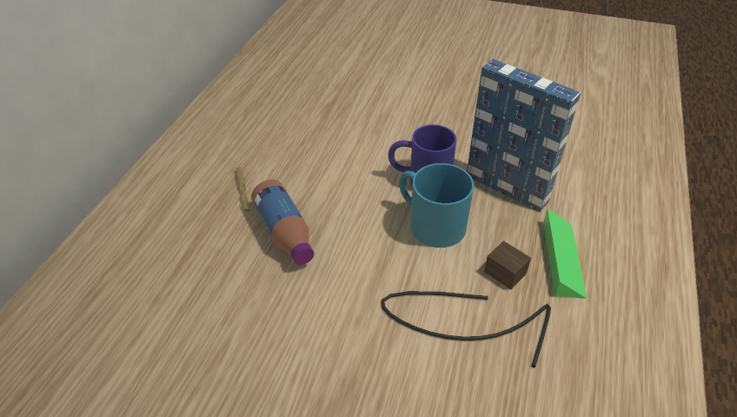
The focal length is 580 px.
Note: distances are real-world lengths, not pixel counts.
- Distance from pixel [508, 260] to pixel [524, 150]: 170 millimetres
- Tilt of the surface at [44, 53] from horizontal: 90 deg
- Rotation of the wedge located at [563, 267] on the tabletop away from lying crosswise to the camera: 85 deg
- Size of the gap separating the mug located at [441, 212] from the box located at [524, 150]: 80 millimetres
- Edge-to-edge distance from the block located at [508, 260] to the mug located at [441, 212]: 59 millimetres
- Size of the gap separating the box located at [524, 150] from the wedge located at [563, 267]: 22 millimetres
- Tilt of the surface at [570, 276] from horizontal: 37 deg
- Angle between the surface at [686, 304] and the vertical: 90 deg
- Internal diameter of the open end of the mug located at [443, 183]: 80 millimetres
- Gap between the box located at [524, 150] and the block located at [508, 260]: 116 millimetres
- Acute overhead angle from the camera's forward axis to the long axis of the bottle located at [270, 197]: 27 deg
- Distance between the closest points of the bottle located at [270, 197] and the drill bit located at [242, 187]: 12 millimetres
